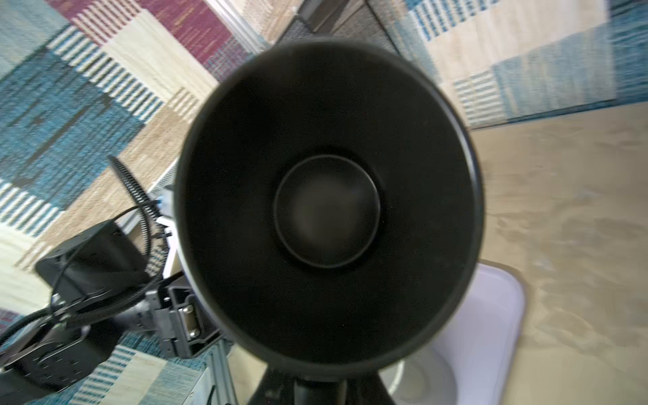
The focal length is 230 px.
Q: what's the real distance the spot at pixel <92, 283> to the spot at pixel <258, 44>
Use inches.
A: about 26.7 in
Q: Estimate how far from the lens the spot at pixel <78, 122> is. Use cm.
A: about 51.7 cm
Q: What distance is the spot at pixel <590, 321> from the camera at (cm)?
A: about 22.6 cm
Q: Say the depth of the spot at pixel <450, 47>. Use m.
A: about 0.409 m
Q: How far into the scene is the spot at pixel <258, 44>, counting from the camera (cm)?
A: about 67.3 cm
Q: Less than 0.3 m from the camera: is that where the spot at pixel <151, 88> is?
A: nope
